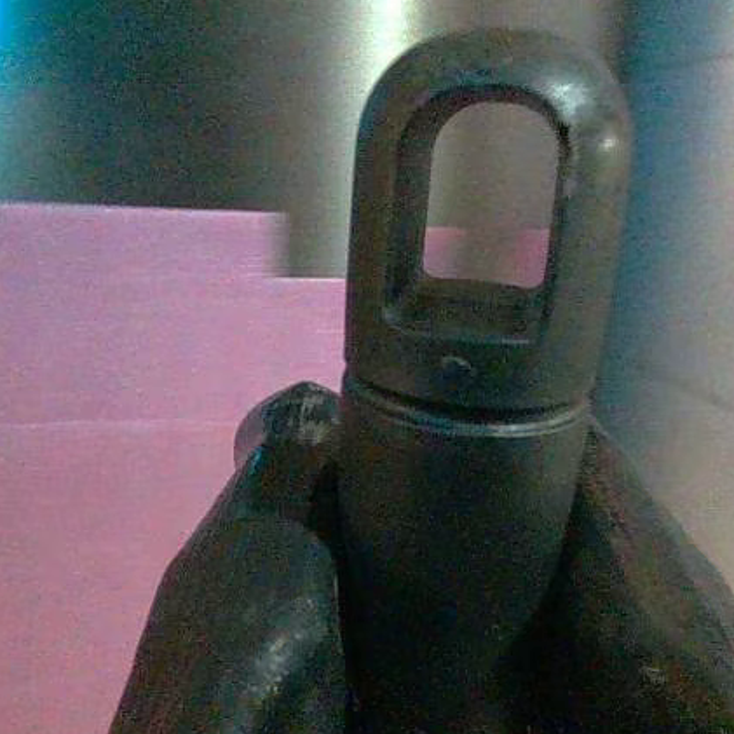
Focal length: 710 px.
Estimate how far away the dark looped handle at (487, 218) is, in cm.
6.1
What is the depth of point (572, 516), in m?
0.067
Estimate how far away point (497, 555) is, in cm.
6.1
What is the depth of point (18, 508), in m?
0.346
